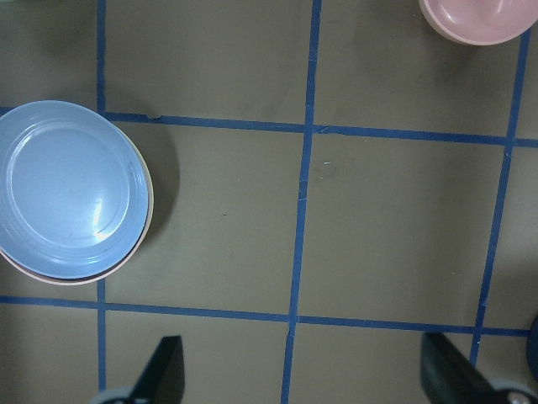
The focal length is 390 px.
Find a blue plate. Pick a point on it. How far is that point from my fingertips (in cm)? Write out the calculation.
Where the fingertips would meet: at (299, 342), depth ≈ 16.0 cm
Blue plate: at (76, 191), depth ≈ 47.2 cm
Forward = object depth − fingertip depth = 47.2 − 16.0 = 31.2 cm
Right of the fingertips ≈ -24.7 cm
Down from the fingertips ≈ -7.0 cm
Straight-line distance = √(forward² + right² + down²) = √(31.2² + (-24.7)² + (-7.0)²) = 40.4 cm
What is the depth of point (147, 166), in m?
0.477
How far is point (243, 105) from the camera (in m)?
0.460
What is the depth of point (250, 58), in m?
0.452
